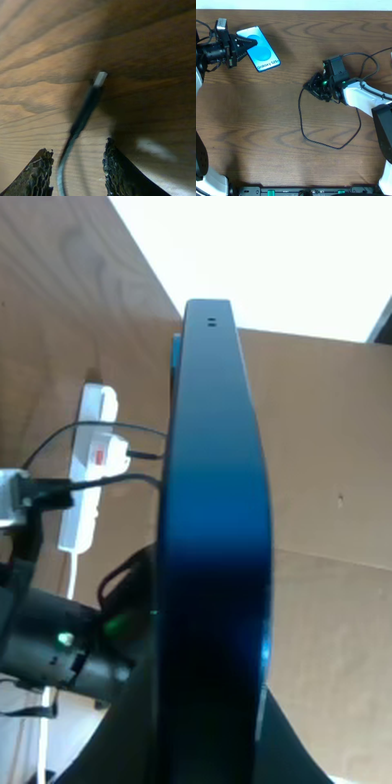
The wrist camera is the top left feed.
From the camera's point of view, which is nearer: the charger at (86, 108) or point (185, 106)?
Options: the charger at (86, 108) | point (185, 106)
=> point (185, 106)
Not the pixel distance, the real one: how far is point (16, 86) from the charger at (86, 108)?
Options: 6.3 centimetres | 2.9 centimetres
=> 6.3 centimetres
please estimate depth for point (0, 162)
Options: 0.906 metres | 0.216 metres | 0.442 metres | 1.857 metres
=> 0.216 metres
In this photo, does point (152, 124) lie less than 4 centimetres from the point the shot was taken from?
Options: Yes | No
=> No
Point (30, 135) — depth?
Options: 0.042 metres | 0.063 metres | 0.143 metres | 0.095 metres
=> 0.143 metres
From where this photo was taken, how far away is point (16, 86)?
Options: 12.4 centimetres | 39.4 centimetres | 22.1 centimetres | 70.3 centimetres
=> 12.4 centimetres
